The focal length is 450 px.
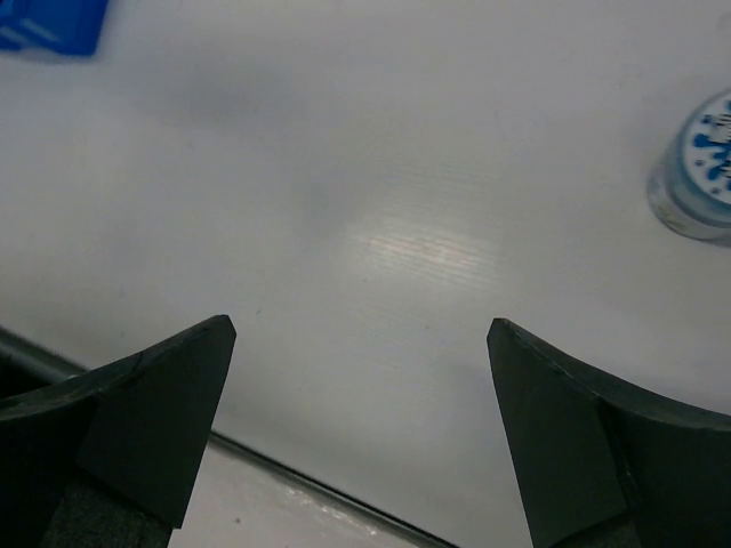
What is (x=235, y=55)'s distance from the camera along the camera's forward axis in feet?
1.367

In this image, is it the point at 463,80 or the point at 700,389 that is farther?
the point at 463,80

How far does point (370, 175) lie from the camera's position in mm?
352

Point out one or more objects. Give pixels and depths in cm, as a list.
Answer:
- round blue-patterned disc (699,170): 20.9 cm
- tray (46,29): 44.1 cm

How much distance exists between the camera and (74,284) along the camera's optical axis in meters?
0.470

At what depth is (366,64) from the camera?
14.32 inches

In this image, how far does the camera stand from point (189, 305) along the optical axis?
16.06 inches

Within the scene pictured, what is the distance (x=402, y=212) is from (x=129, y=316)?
0.291 meters

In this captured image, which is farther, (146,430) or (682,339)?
(682,339)

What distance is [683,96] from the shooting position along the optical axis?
10.86 inches

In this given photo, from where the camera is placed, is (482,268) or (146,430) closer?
(146,430)

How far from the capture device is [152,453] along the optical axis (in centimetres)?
9.9

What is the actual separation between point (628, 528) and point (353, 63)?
37.0cm

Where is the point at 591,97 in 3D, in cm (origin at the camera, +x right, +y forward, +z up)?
(14.4, 29.6, 11.6)

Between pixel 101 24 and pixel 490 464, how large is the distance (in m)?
0.579

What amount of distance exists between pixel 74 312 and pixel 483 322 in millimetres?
421

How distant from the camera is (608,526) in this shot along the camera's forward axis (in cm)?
7.5

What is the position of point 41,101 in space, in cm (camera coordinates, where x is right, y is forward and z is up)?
(-39.4, 52.2, 20.0)
